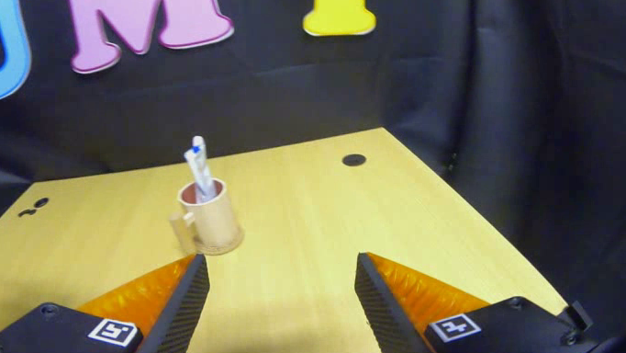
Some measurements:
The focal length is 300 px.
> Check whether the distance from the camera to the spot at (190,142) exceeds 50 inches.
Nope
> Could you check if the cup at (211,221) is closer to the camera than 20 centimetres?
Nope
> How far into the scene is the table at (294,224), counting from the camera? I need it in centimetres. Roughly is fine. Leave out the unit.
50
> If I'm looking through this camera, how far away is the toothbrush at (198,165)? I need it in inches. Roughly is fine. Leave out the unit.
15
